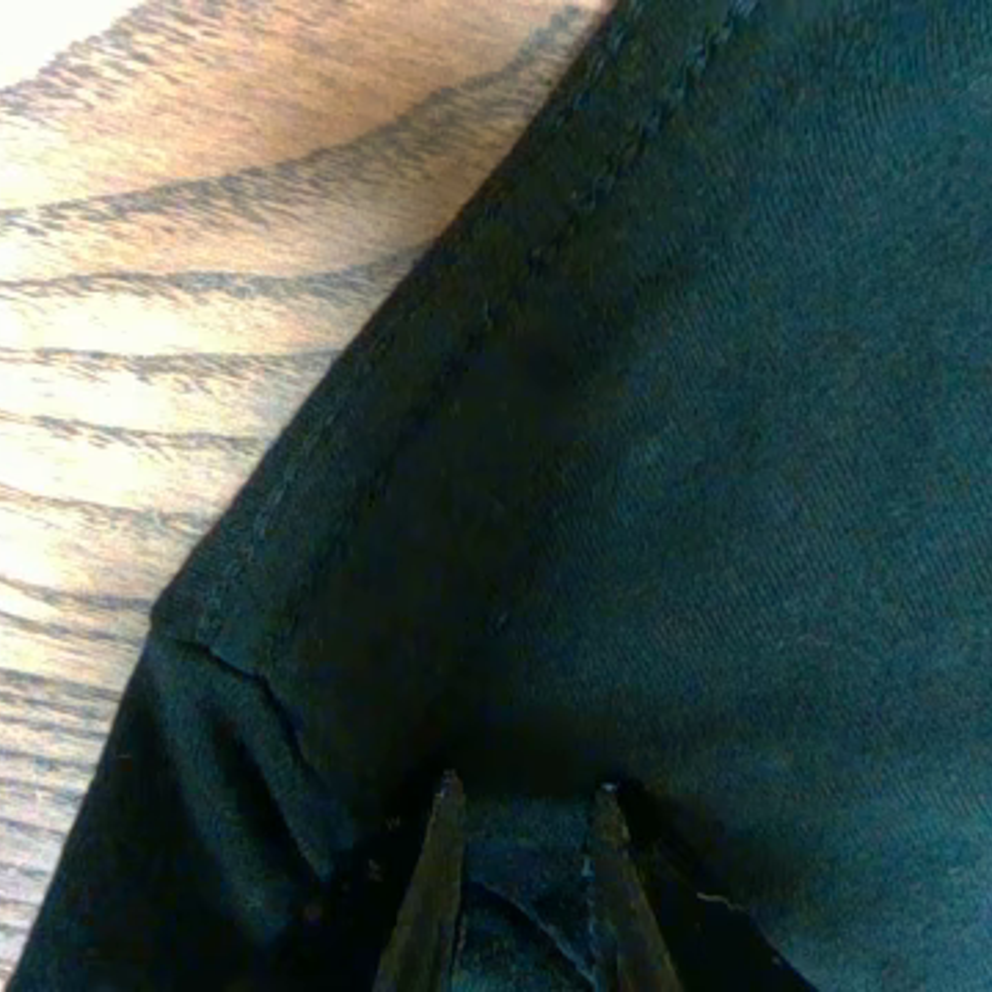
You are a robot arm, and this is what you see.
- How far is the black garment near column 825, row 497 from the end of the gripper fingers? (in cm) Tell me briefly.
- Close to 4.6 centimetres.
